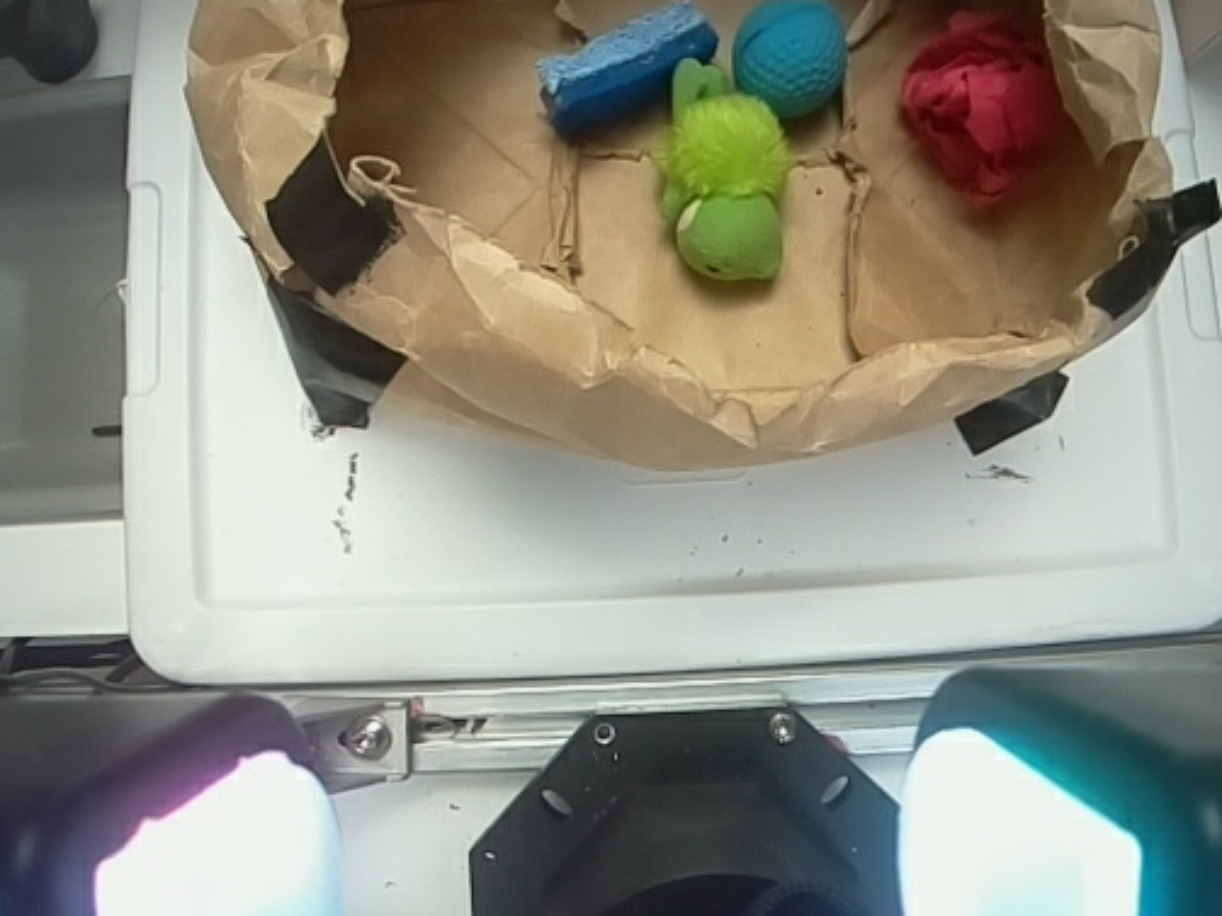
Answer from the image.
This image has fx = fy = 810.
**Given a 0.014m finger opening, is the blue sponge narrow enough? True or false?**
False

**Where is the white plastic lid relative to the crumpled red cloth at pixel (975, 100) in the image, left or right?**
Left

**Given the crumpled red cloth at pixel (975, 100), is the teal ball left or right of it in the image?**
Left

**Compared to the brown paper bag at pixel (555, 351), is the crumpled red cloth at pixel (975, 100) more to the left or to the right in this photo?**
Right

